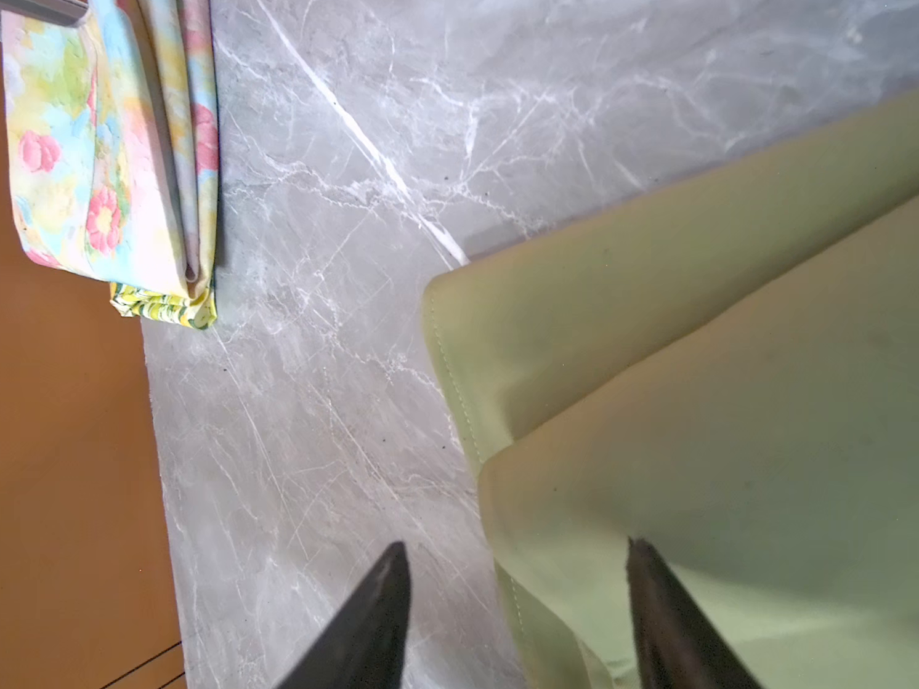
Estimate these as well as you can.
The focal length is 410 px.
1. Forward distance along the tool axis, fingertips to the cloth at pixel (x=111, y=82) in inches?
Approx. 9.0 inches
2. What would it take, sideways and vertically, for the arm to point at the cloth at pixel (x=111, y=82) in inches?
10.1 inches left / 4.0 inches up
